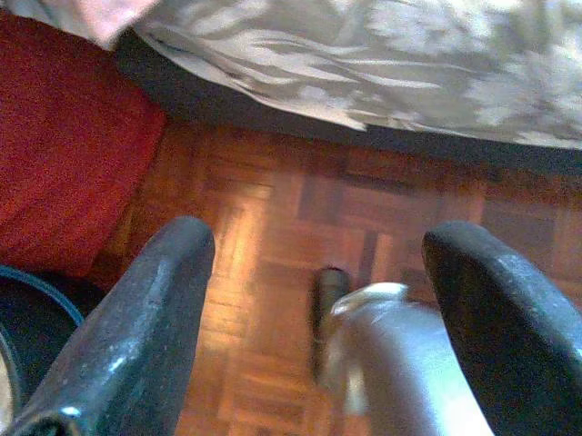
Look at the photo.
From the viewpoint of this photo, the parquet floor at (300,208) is 66.6 centimetres away.
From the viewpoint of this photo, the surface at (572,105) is 35.5 centimetres away.
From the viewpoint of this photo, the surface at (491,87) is 35.4 centimetres away.
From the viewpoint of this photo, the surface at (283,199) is 66.8 centimetres away.
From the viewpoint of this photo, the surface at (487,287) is 7.2 centimetres away.
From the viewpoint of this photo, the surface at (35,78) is 41.4 centimetres away.
